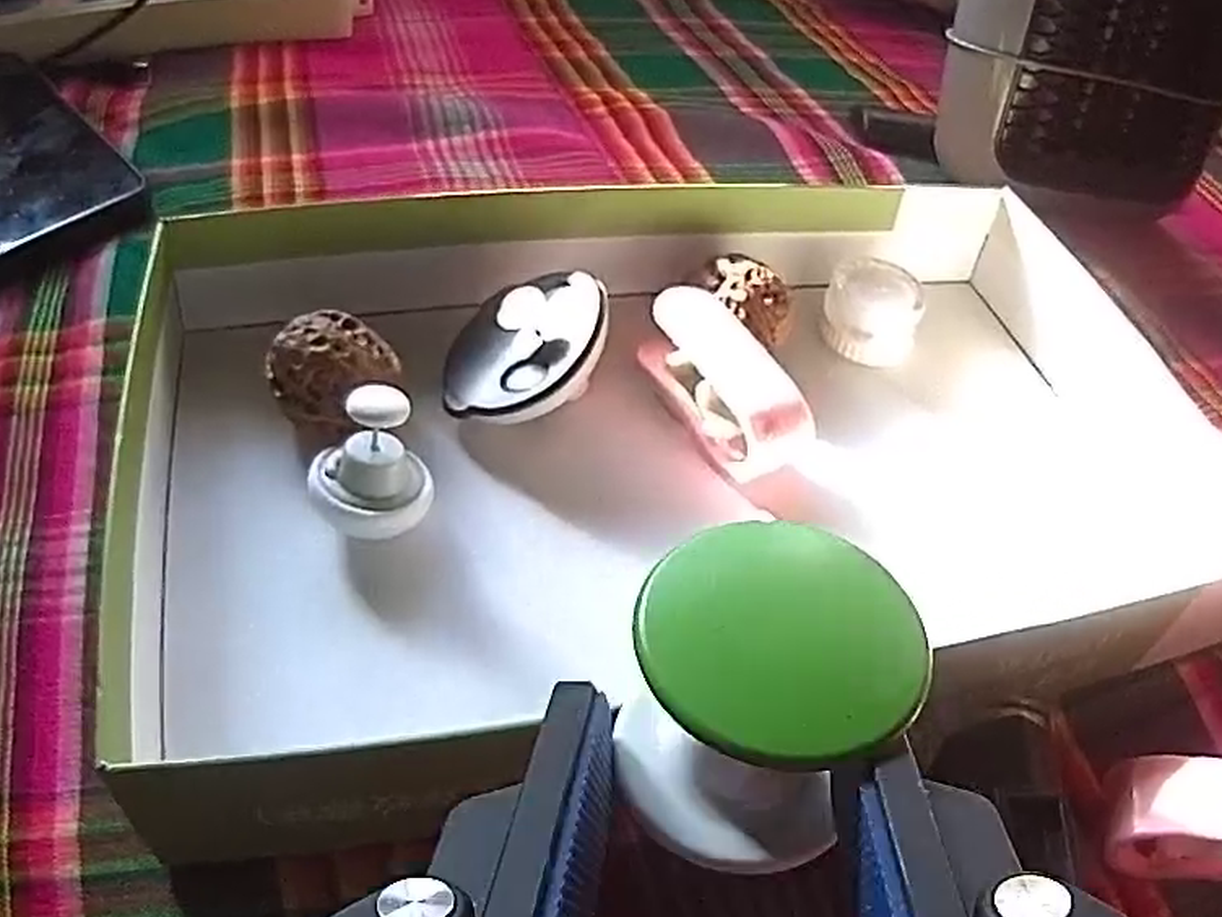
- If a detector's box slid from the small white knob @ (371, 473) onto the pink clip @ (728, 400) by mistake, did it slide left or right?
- Right
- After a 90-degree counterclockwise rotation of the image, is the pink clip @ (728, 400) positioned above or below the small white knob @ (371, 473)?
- Above
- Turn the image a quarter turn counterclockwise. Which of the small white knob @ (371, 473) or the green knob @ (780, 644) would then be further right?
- The green knob
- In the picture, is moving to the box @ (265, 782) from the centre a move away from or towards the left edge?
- Towards
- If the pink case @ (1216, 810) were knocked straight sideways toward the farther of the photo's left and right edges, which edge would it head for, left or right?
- Left
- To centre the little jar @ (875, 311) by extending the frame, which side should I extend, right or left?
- Right
